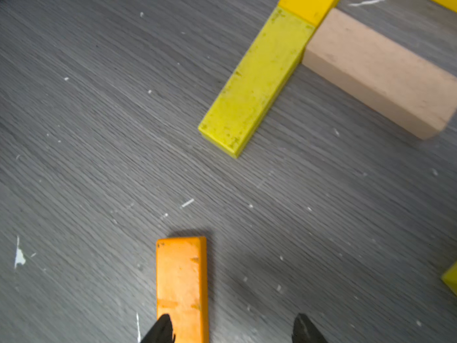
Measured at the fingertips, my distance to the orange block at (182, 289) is 44 mm.
